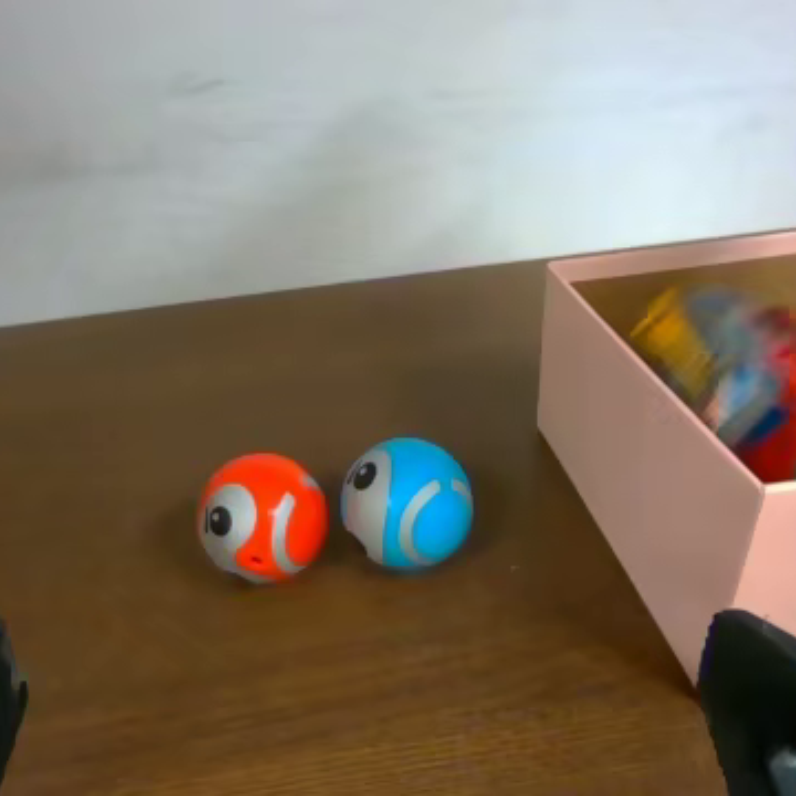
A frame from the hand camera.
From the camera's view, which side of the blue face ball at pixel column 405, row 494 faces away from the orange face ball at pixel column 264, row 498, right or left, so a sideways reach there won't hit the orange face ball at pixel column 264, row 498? right
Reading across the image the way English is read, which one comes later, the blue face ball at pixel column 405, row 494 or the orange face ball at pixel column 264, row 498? the blue face ball
